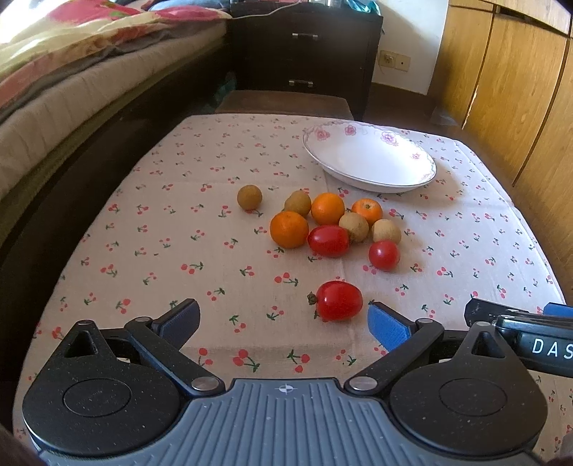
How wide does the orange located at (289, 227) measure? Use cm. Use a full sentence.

The real-world width of the orange located at (289, 227) is close to 3.5 centimeters.

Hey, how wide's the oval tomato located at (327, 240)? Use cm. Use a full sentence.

The oval tomato located at (327, 240) has a width of 3.8 centimeters.

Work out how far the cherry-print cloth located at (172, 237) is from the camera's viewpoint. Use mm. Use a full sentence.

The cherry-print cloth located at (172, 237) is at a depth of 245 millimeters.

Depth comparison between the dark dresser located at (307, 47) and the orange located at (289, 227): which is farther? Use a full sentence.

Comparing the dark dresser located at (307, 47) with the orange located at (289, 227), the object at greater depth is the dark dresser.

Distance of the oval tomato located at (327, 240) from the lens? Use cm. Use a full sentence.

The oval tomato located at (327, 240) lies at roughly 23.3 centimeters from the camera.

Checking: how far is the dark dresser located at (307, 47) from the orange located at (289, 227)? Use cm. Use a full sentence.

Measured point to point, the dark dresser located at (307, 47) and the orange located at (289, 227) are 92.2 centimeters apart.

